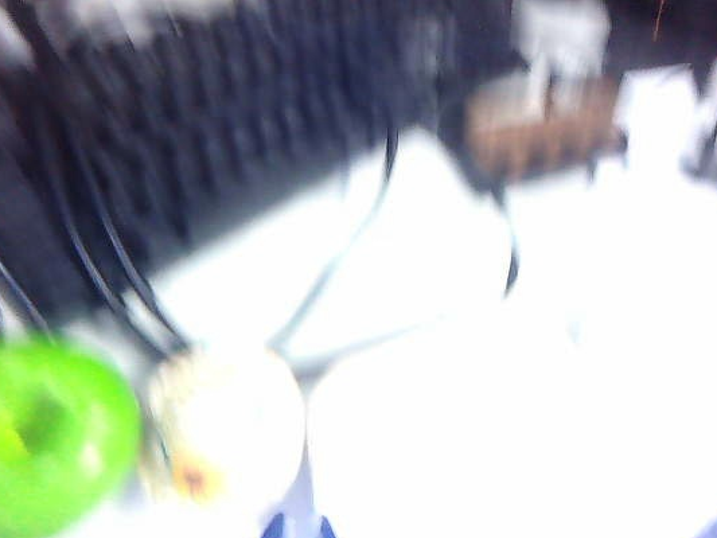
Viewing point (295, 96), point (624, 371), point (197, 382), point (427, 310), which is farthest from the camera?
point (624, 371)

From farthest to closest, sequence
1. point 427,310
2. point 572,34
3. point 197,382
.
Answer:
point 572,34 > point 427,310 > point 197,382

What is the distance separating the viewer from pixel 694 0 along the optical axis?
2.143 ft

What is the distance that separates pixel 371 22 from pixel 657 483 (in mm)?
378

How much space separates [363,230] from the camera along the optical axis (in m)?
0.40

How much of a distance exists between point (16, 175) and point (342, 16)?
8.86 inches

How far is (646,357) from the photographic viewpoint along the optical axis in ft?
1.58

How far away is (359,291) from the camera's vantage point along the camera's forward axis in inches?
14.94

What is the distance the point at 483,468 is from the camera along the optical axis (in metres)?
0.37

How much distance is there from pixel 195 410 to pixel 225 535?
8.5 cm

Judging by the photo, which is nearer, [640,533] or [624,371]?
[640,533]

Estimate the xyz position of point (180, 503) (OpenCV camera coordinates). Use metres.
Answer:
(-0.073, 0.096, 0.250)

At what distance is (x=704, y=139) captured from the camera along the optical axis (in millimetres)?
658

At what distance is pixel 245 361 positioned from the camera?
274 millimetres

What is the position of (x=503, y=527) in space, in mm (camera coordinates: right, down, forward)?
(86, 153, 358)

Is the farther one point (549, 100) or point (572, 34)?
point (572, 34)

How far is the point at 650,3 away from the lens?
2.152 feet

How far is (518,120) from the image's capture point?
1.555 feet

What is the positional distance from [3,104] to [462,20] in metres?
0.32

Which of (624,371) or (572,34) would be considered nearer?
(624,371)

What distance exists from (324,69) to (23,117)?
17.4cm

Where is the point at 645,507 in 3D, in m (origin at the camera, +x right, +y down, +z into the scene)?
(0.197, 0.165, 0.419)

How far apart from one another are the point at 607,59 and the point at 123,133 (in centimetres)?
51.3
